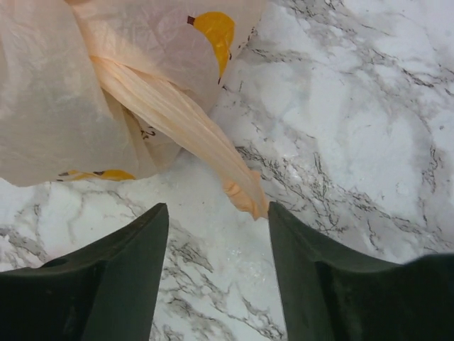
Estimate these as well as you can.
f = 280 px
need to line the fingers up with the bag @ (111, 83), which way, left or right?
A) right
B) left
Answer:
B) left
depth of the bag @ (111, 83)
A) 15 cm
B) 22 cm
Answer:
A) 15 cm
